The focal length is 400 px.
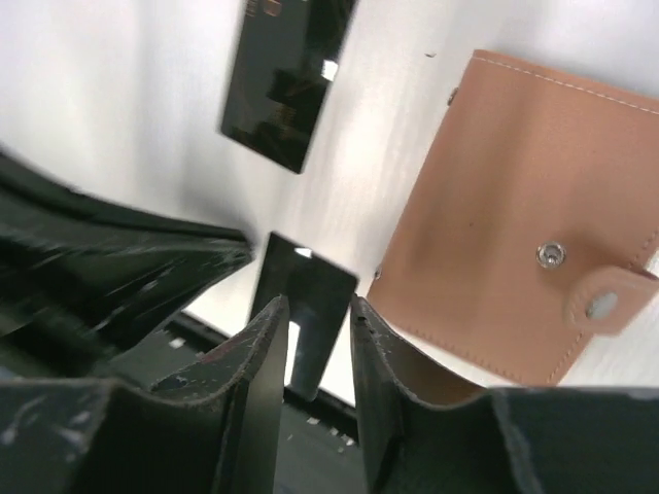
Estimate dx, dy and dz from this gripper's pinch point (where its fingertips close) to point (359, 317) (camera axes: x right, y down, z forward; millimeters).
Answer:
(13, 0, -30)

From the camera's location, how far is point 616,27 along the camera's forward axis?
0.398ft

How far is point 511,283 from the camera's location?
141 millimetres

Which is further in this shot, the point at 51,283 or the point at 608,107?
the point at 51,283

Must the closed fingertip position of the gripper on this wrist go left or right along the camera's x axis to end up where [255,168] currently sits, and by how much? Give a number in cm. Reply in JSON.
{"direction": "left", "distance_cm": 3.3}

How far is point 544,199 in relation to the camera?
0.423 feet

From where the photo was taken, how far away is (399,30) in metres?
0.151

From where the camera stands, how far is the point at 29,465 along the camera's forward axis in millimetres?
29

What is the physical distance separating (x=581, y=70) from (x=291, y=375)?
0.633ft

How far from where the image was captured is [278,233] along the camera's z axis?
20.5 cm

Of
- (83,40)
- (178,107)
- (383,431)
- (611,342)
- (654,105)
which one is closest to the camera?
(383,431)

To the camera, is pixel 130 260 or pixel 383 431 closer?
pixel 383 431

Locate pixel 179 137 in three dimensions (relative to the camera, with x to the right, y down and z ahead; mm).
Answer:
(-81, -62, 219)

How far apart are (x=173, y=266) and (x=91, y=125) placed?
0.132 m

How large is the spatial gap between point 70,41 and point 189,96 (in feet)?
0.330

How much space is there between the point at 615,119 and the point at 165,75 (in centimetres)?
20.2

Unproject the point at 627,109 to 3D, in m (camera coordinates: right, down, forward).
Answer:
(0.085, -0.040, 0.113)

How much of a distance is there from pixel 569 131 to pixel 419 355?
84 mm

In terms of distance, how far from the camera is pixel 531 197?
130mm

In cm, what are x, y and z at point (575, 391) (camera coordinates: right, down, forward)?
(2.1, 1.2, 3.4)

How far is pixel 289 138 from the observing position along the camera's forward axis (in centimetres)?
18.6

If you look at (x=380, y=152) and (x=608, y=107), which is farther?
(x=380, y=152)

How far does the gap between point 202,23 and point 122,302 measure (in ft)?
0.449

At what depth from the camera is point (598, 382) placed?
15.2cm

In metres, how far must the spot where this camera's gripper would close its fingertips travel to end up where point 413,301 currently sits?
0.039

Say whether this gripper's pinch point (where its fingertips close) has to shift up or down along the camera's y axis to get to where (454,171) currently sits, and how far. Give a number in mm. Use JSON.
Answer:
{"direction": "up", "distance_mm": 48}

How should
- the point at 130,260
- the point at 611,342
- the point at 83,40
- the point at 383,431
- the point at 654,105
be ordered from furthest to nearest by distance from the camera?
the point at 83,40 > the point at 130,260 > the point at 611,342 > the point at 654,105 > the point at 383,431
